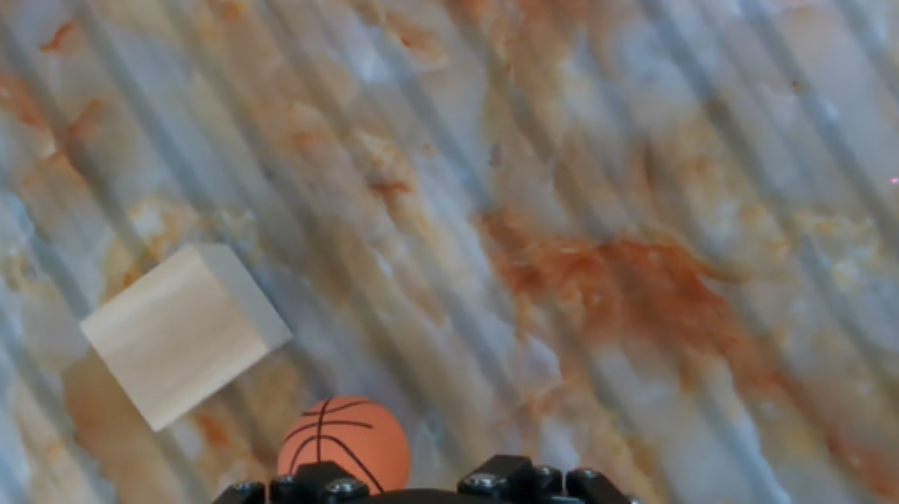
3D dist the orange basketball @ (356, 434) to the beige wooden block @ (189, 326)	0.087 m
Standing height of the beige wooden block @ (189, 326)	0.063 m
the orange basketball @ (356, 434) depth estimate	0.352 m
